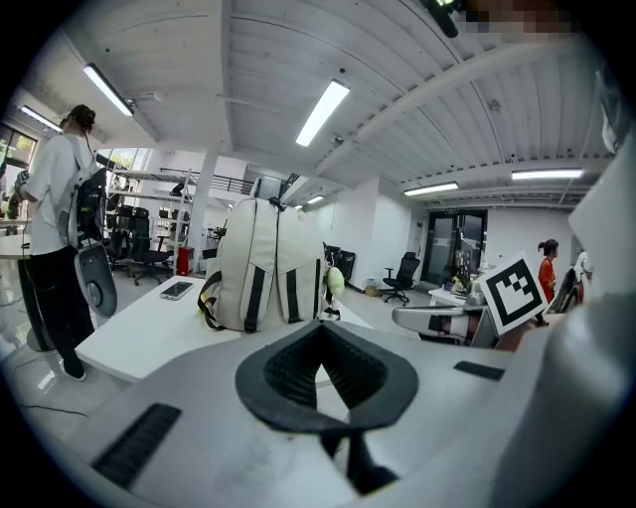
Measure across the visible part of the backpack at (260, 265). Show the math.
True size ≈ 32.9 cm
Endpoints: (211, 261), (324, 271)
Apparent size = √((324 − 211)² + (271 − 261)²) = 113 px
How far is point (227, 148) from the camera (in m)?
2.55
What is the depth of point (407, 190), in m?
3.02
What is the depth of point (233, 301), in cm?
34.6
